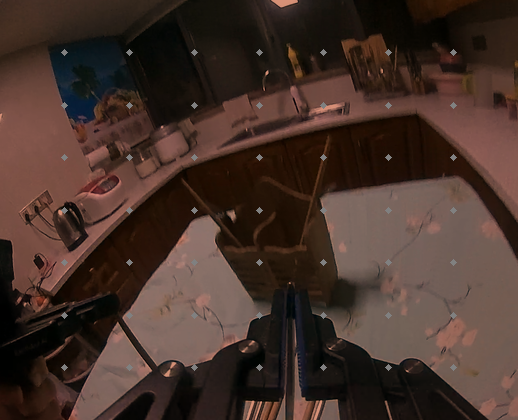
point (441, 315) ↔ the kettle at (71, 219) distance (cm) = 144.9
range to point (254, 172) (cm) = 147.7
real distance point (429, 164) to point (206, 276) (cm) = 106.9
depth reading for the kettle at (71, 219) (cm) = 103.5
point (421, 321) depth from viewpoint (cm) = 25.2
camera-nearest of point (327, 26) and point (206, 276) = point (206, 276)
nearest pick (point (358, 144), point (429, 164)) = point (429, 164)
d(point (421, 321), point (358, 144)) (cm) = 108.8
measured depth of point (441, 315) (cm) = 24.3
